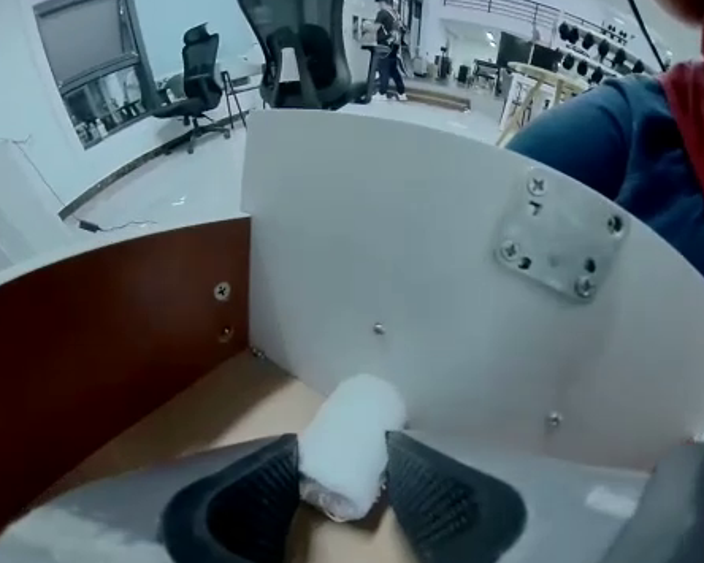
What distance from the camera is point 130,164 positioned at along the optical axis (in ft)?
5.62

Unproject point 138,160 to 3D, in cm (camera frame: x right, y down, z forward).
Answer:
(-207.3, -128.3, 177.3)

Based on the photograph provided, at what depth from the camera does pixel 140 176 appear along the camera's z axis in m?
1.57

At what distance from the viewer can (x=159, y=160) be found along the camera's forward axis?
1779 mm

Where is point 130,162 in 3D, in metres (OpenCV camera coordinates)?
(-2.121, -1.255, 1.713)

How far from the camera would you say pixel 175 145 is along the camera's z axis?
6.641ft

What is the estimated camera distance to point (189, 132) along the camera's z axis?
210.9 centimetres

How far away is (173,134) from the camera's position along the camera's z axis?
1978 millimetres

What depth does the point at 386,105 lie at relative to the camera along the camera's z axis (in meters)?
2.98

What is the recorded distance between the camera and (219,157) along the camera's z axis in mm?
1606

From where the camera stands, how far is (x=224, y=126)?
233.8 centimetres
